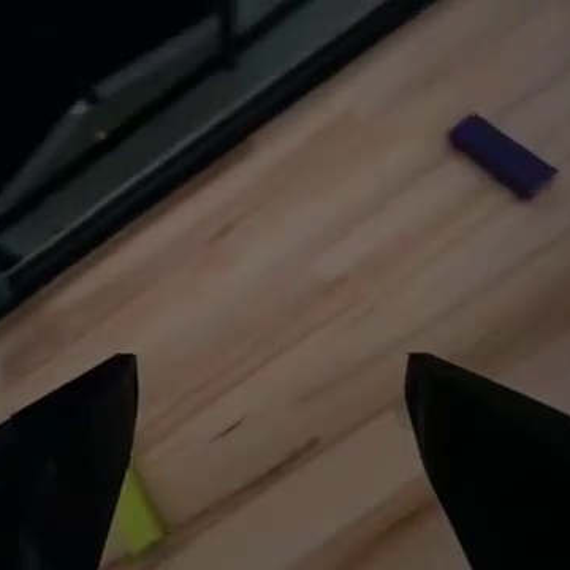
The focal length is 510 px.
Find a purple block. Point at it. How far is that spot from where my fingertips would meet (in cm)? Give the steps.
Where the fingertips would meet: at (272, 379), depth ≈ 11.0 cm
Purple block: at (509, 160), depth ≈ 34.9 cm
Ahead = object depth - fingertip depth = 34.9 - 11.0 = 23.9 cm
Right of the fingertips ≈ 18.4 cm
Down from the fingertips ≈ -10.8 cm
Distance = √(ahead² + right² + down²) = √(23.9² + 18.4² + (-10.8)²) = 32.0 cm
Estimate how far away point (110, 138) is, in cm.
168.9
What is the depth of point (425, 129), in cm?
39.5
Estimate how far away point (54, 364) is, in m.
0.420
